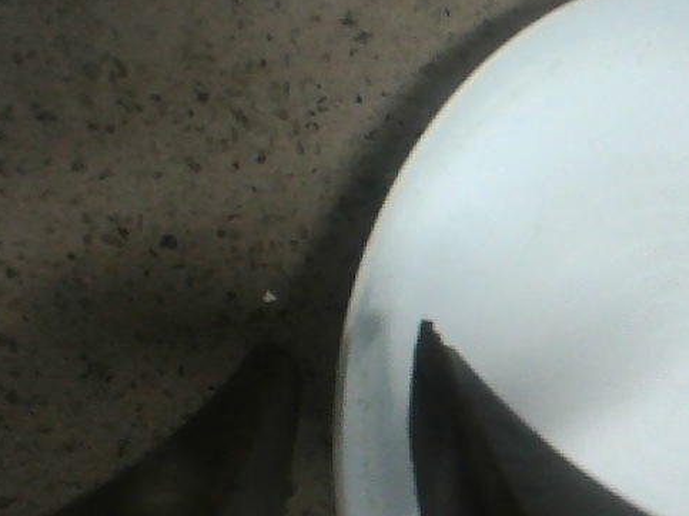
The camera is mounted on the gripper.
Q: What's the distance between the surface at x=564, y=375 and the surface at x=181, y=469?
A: roughly 9.7 centimeters
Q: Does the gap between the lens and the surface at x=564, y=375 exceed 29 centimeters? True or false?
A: false
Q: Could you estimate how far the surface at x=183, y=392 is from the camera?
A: roughly 13.0 centimeters
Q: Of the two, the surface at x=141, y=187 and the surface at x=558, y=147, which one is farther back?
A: the surface at x=558, y=147
